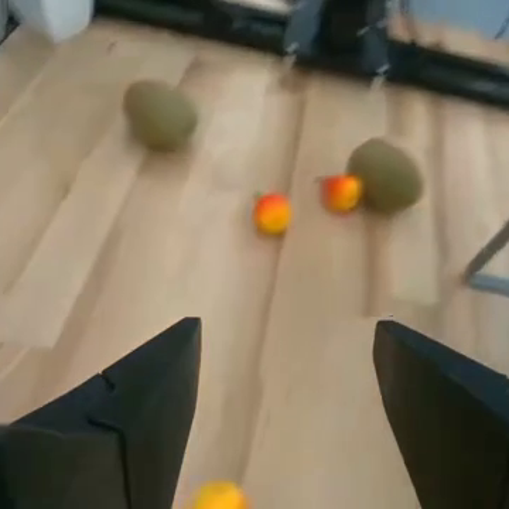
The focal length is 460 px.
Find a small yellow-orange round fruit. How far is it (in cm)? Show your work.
Location: (272, 207)
Endpoints: (272, 194), (272, 233)
Apparent size = 233 - 194 = 39 px
Real size ≈ 3.3 cm
Depth = focal length · real size / apparent size = 460 · 3.3 / 39 = 38.9 cm
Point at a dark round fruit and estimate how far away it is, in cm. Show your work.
Location: (161, 113)
Endpoints: (124, 93), (189, 136)
Apparent size = √((189 - 124)² + (136 - 93)²) = 78 px
Real size ≈ 6.8 cm
Depth = focal length · real size / apparent size = 460 · 6.8 / 78 = 40.1 cm
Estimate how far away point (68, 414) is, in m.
0.062
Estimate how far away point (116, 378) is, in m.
0.073
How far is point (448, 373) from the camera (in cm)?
7.7
